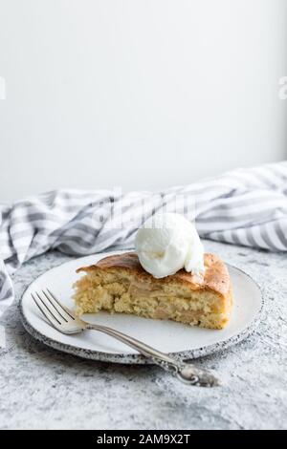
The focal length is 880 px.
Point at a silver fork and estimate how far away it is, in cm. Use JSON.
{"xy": [155, 355], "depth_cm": 66.8}
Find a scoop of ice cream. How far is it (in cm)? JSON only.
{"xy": [169, 245], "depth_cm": 75.3}
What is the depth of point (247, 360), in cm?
70.3
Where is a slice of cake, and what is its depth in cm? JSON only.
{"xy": [154, 292], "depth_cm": 75.2}
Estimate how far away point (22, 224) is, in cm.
93.8
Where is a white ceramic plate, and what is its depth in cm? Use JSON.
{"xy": [139, 326], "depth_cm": 74.5}
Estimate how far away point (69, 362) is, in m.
0.70
